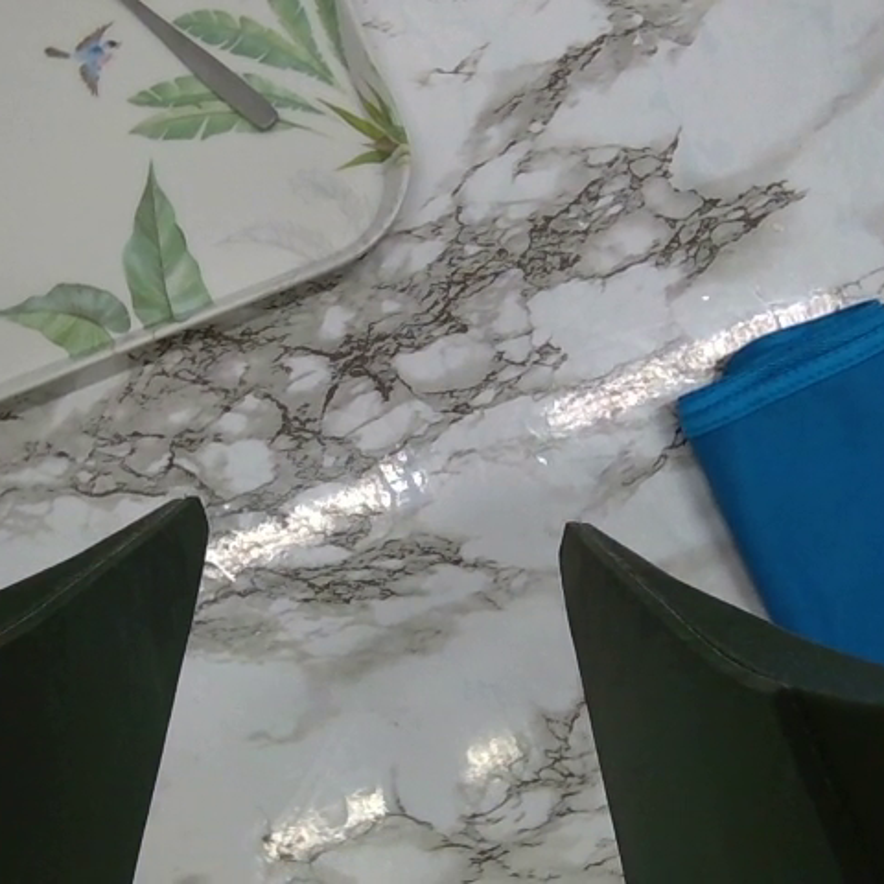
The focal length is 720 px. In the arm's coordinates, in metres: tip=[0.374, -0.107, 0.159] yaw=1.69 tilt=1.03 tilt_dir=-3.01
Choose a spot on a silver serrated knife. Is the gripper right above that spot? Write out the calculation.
Silver serrated knife: at (201, 63)
Where the gripper would land: (395, 550)
Offset right in the image ≈ -0.082 m
Offset up in the image ≈ 0.204 m
Image right, in the arm's axes = (cos(yaw), sin(yaw)) = (cos(1.69), sin(1.69)) = (-0.119, 0.993)
Image up, in the arm's axes = (-sin(yaw), cos(yaw)) = (-0.993, -0.119)
Move = offset right × image right + offset up × image up = -0.082 × (-0.119, 0.993) + 0.204 × (-0.993, -0.119) = (-0.193, -0.106) m
Goal = tip + move = (0.374, -0.107) + (-0.193, -0.106) = (0.181, -0.213) m
Length of the move = √((-0.193)² + (-0.106)²) = 0.220 m
Lined up (within 0.02 m)? 0.220 ≥ 0.02, so no
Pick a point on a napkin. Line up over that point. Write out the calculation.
Napkin: at (851, 505)
Where the gripper would land: (395, 550)
Offset right in the image ≈ 0.173 m
Offset up in the image ≈ 0.017 m
Image right, in the arm's axes = (cos(yaw), sin(yaw)) = (cos(1.69), sin(1.69)) = (-0.119, 0.993)
Image up, in the arm's axes = (-sin(yaw), cos(yaw)) = (-0.993, -0.119)
Move = offset right × image right + offset up × image up = 0.173 × (-0.119, 0.993) + 0.017 × (-0.993, -0.119) = (-0.037, 0.170) m
Goal = tip + move = (0.374, -0.107) + (-0.037, 0.170) = (0.337, 0.063) m
Length of the move = √((-0.037)² + 0.170²) = 0.174 m
Lined up already (within 0.02 m)? 0.174 ≥ 0.02, so no
